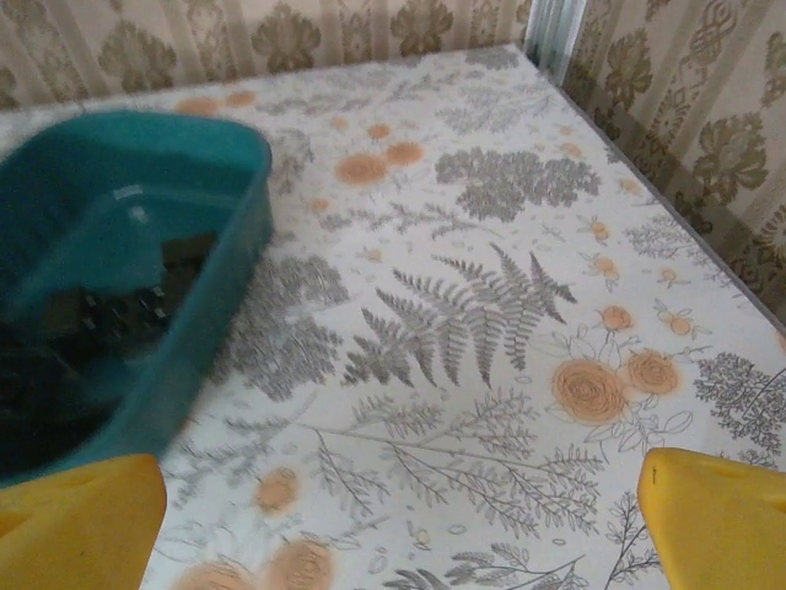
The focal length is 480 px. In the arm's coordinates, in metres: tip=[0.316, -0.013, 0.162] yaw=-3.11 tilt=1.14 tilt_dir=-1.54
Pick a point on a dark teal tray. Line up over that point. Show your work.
Dark teal tray: pixel (107, 184)
Where the gripper would land: below the picture
Error right in the picture ~ -0.210 m
Error up in the picture ~ 0.255 m
Picture right, in the arm's axes = (cos(yaw), sin(yaw)) = (cos(-3.11), sin(-3.11)) = (-1.000, -0.032)
Picture up, in the arm's axes = (-sin(yaw), cos(yaw)) = (0.032, -1.000)
Move = error right * picture right + error up * picture up = -0.210 * (-1.000, -0.032) + 0.255 * (0.032, -1.000) = (0.218, -0.248) m
Target = tip + move = (0.316, -0.013) + (0.218, -0.248) = (0.534, -0.261) m
Distance to move = sqrt(0.218**2 + (-0.248)**2) = 0.330 m
Lined up before the move (within 0.02 m)? 0.330 >= 0.02, so no
